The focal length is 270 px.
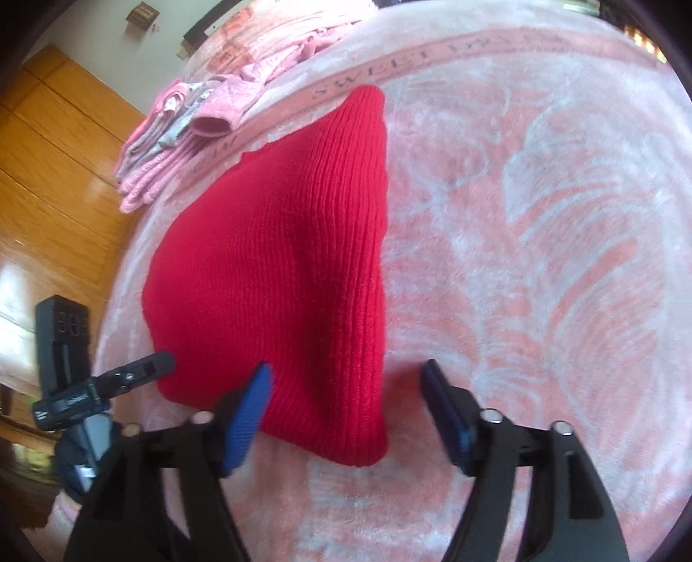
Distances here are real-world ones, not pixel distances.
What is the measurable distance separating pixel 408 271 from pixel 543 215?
85 mm

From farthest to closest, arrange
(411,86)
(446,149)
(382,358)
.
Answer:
(411,86) → (446,149) → (382,358)

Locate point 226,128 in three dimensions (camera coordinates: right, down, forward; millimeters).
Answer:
(-250, -351, 435)

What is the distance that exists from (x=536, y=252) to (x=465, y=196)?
0.179ft

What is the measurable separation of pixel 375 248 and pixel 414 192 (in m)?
0.067

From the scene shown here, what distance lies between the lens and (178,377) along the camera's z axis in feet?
0.547

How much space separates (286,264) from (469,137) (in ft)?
0.513

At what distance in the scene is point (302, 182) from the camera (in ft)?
0.453

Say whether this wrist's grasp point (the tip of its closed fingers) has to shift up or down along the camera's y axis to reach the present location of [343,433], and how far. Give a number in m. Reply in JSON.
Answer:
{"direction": "down", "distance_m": 0.023}

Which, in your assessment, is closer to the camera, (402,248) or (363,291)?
(363,291)

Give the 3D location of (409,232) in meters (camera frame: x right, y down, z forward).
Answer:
(0.037, -0.037, 0.150)

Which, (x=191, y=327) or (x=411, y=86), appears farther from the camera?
(x=411, y=86)

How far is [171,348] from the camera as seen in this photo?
173 millimetres

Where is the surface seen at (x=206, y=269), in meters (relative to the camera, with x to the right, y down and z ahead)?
(-0.100, -0.019, 0.172)

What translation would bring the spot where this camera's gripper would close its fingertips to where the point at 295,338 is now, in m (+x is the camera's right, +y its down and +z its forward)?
(-0.027, -0.015, 0.002)

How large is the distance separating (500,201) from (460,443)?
0.127 metres

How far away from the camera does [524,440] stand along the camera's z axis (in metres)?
0.062

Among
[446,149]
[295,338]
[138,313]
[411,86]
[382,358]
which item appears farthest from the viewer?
[138,313]

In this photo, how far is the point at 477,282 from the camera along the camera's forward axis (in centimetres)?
11.9

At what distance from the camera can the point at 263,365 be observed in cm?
10.9

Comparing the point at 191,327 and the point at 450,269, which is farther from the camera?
the point at 191,327

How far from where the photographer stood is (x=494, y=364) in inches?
4.02

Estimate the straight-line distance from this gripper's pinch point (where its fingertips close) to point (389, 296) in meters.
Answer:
0.044

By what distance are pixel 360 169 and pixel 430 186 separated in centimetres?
5.0

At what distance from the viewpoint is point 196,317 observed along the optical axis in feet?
0.540

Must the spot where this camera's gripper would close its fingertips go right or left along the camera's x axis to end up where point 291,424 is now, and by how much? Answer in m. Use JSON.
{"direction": "left", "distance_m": 0.027}

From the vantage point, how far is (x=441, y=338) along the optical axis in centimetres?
11.9
